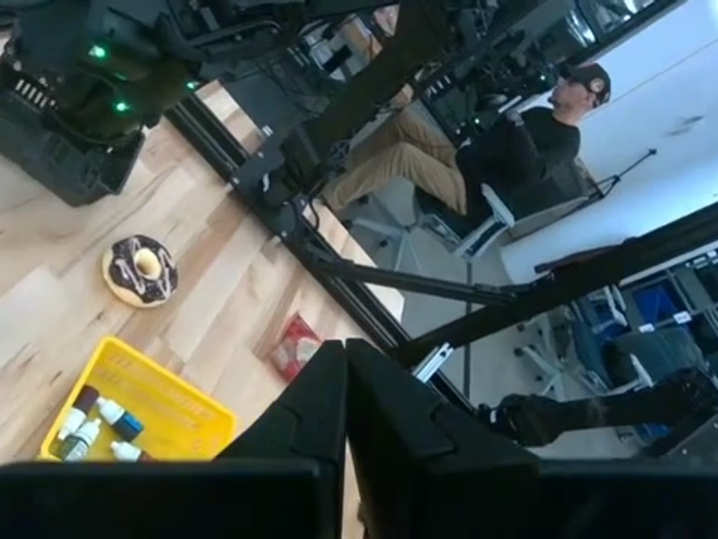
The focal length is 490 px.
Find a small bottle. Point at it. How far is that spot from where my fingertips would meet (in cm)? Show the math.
Where the fingertips would meet: pixel (348, 359), depth ≈ 11.0 cm
Small bottle: pixel (123, 421), depth ≈ 43.5 cm
Ahead = object depth − fingertip depth = 43.5 − 11.0 = 32.5 cm
Right of the fingertips ≈ -17.3 cm
Down from the fingertips ≈ 11.4 cm
Distance = √(ahead² + right² + down²) = √(32.5² + (-17.3)² + 11.4²) = 38.5 cm
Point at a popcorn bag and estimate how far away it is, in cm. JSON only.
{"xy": [298, 345], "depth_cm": 66.4}
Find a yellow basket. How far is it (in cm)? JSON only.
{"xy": [189, 424], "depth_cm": 48.8}
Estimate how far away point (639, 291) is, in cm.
426.3
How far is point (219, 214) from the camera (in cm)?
69.7
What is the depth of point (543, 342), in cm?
431.3
